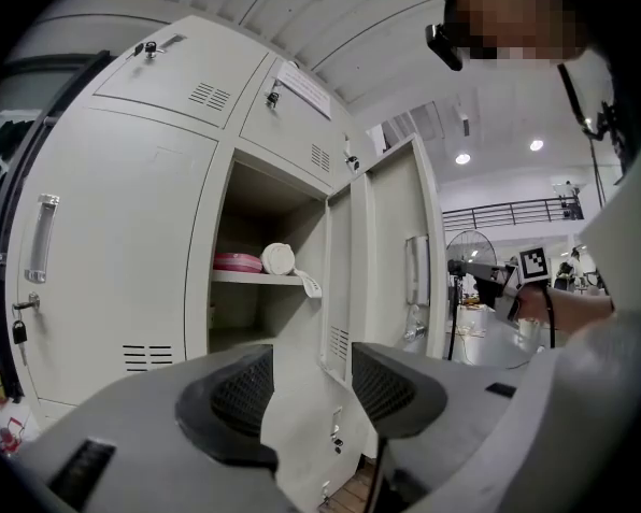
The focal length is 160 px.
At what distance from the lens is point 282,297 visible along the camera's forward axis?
522 mm

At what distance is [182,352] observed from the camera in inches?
6.09

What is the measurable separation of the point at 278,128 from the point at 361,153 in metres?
0.408

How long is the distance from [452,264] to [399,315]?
68.07 inches

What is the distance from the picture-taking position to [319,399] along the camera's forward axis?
0.330 meters

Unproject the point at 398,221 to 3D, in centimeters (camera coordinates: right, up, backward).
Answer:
(11.8, 5.4, -23.2)

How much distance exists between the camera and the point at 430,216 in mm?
174

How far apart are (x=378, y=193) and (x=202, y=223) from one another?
28.8 cm

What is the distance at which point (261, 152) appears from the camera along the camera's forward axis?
0.271 m

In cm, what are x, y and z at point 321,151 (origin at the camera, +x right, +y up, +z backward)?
(0.4, 28.9, -40.0)

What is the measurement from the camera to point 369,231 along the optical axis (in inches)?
10.68

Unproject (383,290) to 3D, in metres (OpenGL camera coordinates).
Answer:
(0.098, -0.053, -0.242)

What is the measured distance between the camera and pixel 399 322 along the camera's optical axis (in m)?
0.207

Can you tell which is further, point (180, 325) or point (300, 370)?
point (300, 370)

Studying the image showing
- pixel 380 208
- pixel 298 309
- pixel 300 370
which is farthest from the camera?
pixel 298 309

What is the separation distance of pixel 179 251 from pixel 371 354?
24.1cm

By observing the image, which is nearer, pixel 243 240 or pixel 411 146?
pixel 411 146

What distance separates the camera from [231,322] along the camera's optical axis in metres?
0.557

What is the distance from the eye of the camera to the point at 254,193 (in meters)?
0.412

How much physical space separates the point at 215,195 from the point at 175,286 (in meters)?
0.143

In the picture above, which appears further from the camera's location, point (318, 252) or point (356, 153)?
point (356, 153)

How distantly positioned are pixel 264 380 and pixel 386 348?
73 millimetres

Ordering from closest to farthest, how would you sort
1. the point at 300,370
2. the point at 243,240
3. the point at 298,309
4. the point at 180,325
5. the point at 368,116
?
1. the point at 180,325
2. the point at 300,370
3. the point at 298,309
4. the point at 243,240
5. the point at 368,116
